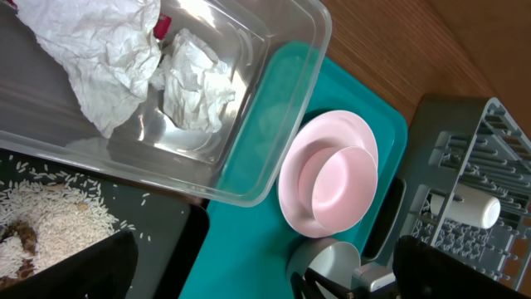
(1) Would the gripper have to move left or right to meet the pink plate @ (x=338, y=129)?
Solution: right
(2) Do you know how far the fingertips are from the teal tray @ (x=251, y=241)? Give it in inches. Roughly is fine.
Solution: ~11 in
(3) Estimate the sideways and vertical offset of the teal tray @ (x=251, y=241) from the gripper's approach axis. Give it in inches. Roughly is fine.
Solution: 1 in left and 8 in down
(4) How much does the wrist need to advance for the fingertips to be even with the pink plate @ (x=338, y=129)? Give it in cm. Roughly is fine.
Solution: ~29 cm
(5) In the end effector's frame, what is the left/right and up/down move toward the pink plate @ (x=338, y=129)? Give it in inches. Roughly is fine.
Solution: 4 in right and 3 in down
